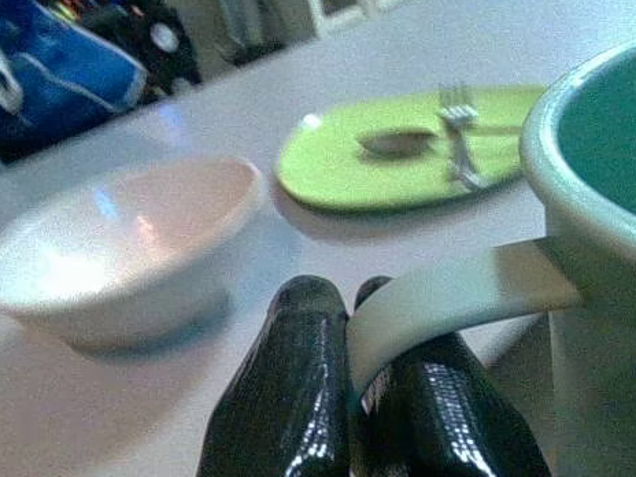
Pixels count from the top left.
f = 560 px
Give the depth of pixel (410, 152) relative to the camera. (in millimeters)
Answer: ~441 mm
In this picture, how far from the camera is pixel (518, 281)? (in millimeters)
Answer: ~75 mm
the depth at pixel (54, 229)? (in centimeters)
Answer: ~36.4 cm
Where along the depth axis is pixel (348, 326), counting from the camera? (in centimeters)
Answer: ~8.0 cm
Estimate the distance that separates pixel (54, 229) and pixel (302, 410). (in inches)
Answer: ~13.7 in
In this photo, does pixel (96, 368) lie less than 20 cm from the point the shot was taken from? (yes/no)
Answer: no
